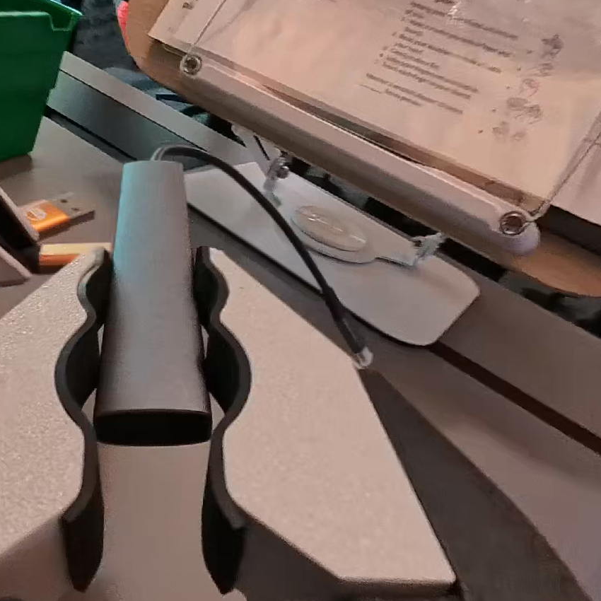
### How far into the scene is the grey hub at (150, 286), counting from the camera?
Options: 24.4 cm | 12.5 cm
12.5 cm

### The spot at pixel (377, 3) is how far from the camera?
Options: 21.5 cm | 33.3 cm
33.3 cm

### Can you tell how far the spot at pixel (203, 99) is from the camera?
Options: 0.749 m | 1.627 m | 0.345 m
0.345 m

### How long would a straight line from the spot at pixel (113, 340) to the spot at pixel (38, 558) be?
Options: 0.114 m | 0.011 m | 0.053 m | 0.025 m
0.053 m

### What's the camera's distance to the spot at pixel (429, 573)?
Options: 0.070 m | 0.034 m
0.070 m

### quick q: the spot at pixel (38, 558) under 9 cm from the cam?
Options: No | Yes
Yes

